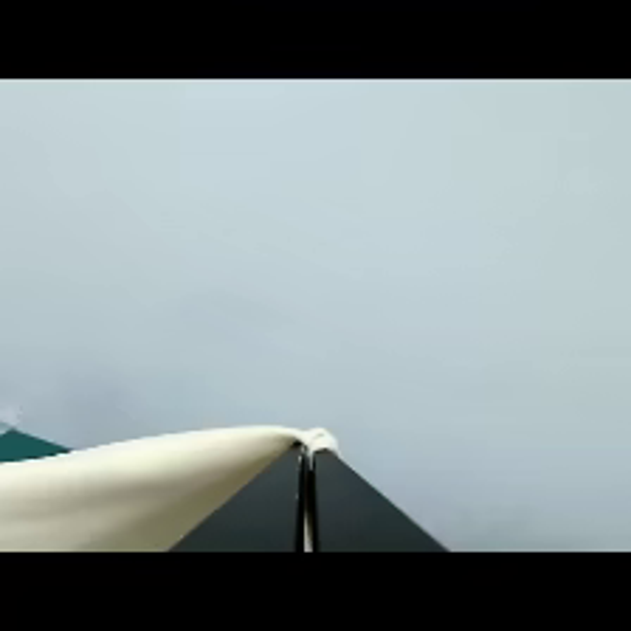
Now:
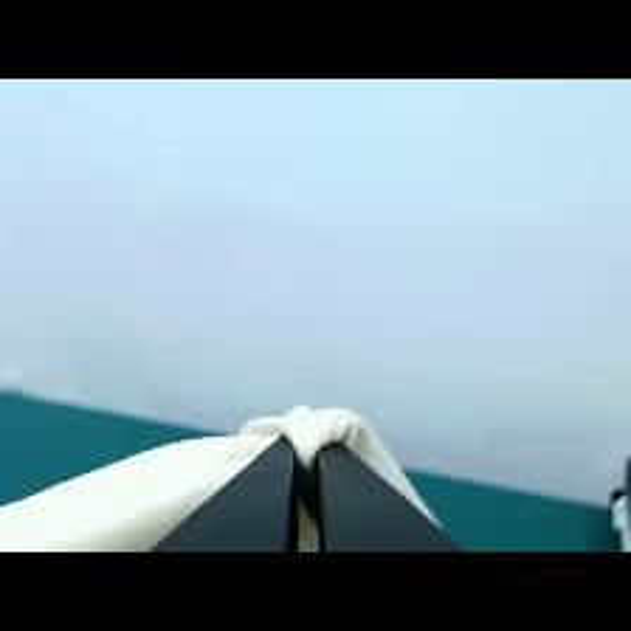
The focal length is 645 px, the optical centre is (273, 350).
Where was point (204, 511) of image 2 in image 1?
on the gripper
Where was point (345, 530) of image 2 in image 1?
on the gripper
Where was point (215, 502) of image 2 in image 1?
on the gripper
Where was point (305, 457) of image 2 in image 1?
moved
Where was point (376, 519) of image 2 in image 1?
on the gripper
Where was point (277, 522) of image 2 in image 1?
on the gripper
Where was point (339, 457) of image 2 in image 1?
on the gripper
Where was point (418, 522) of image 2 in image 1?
on the gripper
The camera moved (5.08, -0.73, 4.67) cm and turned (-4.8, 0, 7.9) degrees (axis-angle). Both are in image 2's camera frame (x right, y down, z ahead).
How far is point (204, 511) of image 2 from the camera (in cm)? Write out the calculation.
Match in image 1: it moves with the camera, so can't triangulate
Depth by eye ~ 11.8 cm
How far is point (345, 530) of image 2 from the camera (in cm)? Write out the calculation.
Match in image 1: it moves with the camera, so can't triangulate
Depth by eye ~ 11.0 cm
